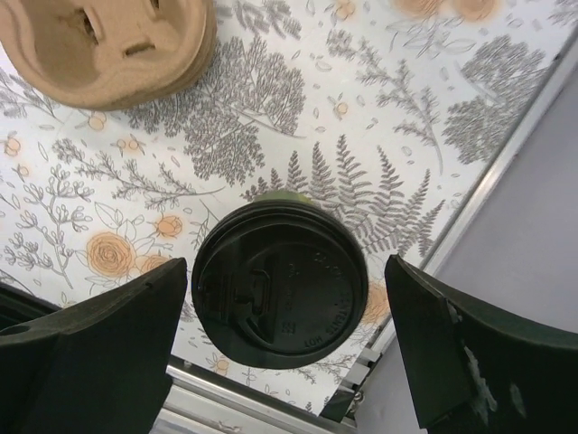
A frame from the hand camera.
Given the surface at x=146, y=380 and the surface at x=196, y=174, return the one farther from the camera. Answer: the surface at x=196, y=174
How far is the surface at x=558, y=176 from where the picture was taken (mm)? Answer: 251 millimeters
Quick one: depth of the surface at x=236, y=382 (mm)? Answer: 326 millimeters
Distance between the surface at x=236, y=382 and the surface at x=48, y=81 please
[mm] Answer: 274 millimeters
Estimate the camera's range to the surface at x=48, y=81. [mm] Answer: 185 millimeters
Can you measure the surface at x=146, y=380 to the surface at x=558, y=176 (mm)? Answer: 288 millimeters
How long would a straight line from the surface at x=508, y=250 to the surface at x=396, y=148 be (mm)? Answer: 114 millimeters
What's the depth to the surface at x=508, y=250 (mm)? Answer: 266 millimeters
